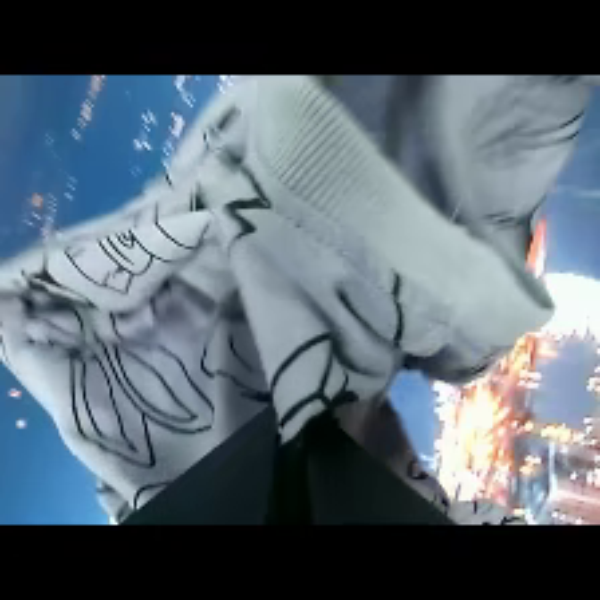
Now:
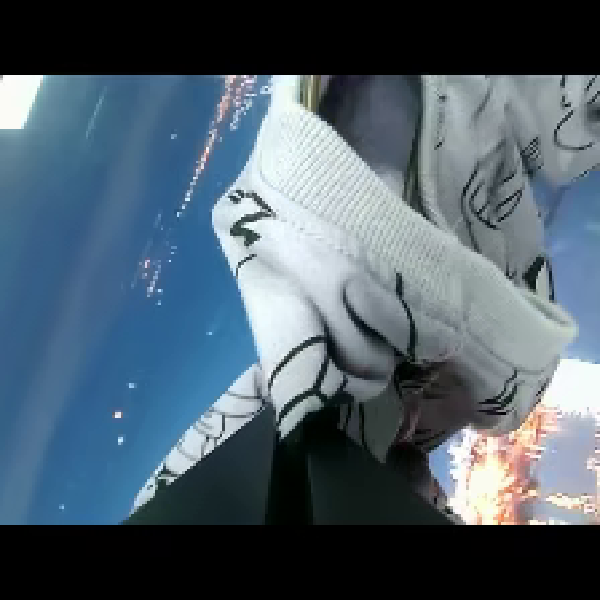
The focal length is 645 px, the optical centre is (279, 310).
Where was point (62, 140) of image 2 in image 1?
out of view
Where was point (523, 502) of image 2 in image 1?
[518, 437]
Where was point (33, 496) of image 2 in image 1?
out of view
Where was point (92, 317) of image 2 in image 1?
out of view
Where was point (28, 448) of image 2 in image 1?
out of view
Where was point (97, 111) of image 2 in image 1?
out of view
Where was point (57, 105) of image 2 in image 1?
out of view
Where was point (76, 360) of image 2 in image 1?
out of view
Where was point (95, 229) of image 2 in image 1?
out of view
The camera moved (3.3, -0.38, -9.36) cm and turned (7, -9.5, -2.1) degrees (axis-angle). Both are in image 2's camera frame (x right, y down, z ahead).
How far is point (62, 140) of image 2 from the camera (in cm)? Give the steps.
Match in image 1: out of view, so can't triangulate
Depth by eye: about 63.8 cm
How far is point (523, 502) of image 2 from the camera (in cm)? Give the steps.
Match in image 1: (518, 437)
Lens distortion: small
With the camera's turn undone = (518, 437) rotated by (-7, 9.5, 2.1) degrees = (653, 548)
Parallax in x = 653 - 523 = 130 px
Pixels from centre = 653 - 279 = 374 px
Depth = (focal length * move right - pixels from centre * move ahead) / parallax = (645 * 3.3 - 374 * (-9.36)) / 130 = (2128.5 - (-3500.64)) / 130 = 5629.14 / 130 = 43.3 cm
